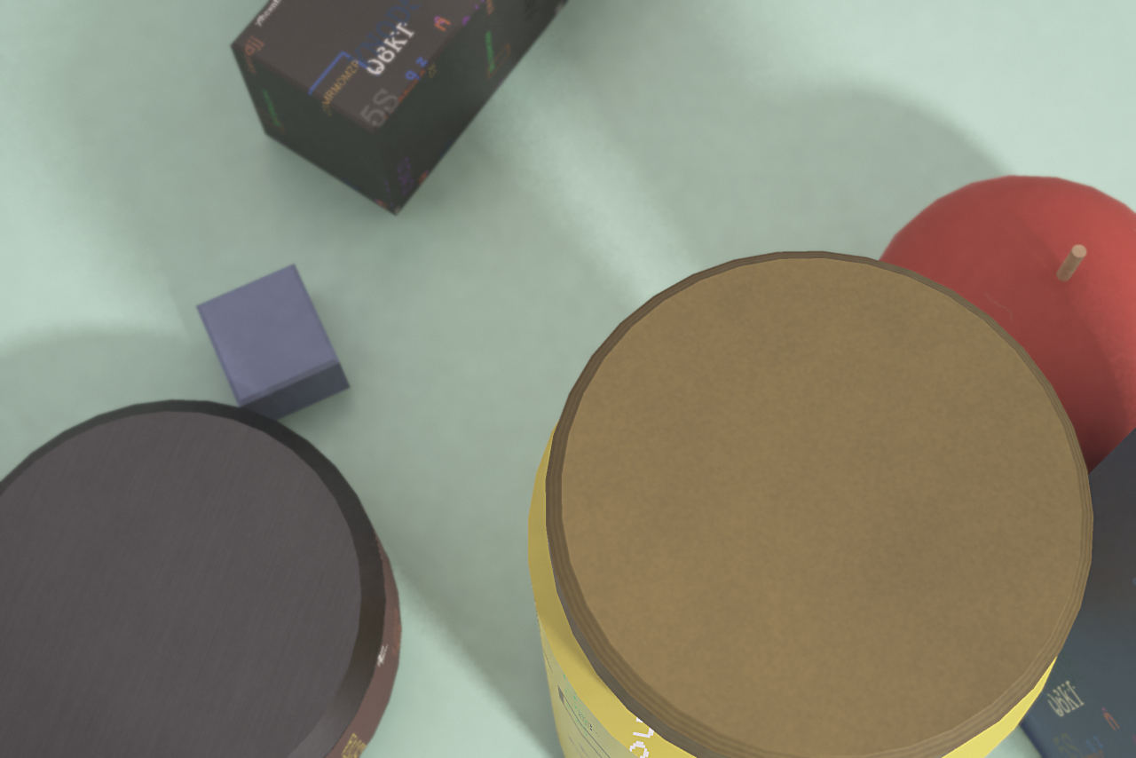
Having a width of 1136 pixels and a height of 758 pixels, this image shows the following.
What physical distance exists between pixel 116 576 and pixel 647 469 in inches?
5.72

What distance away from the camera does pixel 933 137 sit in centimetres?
36.5

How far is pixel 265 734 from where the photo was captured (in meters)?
0.285

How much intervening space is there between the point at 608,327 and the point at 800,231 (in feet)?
0.163

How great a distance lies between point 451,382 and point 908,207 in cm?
11.2

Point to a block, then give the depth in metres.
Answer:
[272,345], 0.331 metres

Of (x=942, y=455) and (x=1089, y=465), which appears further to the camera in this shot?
(x=1089, y=465)

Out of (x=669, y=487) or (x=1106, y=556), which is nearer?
(x=669, y=487)

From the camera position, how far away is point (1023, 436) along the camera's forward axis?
0.619ft

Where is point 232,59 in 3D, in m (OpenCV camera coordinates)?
(-0.080, -0.076, 0.376)

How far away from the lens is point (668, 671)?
0.589 feet

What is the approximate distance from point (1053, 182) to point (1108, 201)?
0.036 feet

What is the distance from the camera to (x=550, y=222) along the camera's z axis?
359mm

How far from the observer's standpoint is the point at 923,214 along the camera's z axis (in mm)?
310

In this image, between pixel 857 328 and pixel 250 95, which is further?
pixel 250 95

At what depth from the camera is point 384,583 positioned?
299 millimetres

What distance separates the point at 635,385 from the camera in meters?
0.192

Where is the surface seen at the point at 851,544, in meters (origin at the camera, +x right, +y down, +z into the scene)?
(0.033, 0.019, 0.184)
